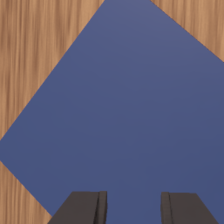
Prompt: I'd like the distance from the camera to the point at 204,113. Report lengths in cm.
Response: 14.5 cm

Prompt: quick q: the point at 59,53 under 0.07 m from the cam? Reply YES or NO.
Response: NO

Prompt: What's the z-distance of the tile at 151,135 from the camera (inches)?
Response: 6.1 in

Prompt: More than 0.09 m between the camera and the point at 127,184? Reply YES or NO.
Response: YES

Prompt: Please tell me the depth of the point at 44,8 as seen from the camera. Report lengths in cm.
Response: 17.0 cm

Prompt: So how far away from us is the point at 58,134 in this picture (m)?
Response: 0.170 m

